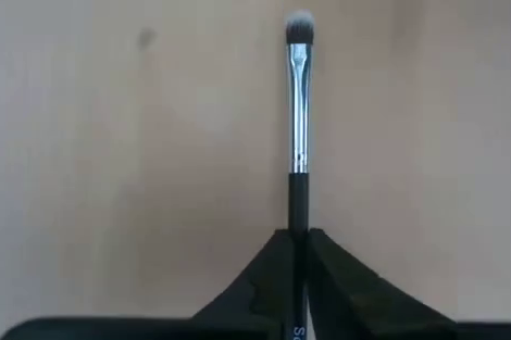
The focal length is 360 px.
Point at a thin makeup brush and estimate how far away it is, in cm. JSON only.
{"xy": [301, 21], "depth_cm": 11.8}
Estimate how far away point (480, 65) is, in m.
0.137
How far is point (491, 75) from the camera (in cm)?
13.8
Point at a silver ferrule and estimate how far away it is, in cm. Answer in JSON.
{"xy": [299, 49], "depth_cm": 11.5}
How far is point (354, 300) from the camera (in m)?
0.066
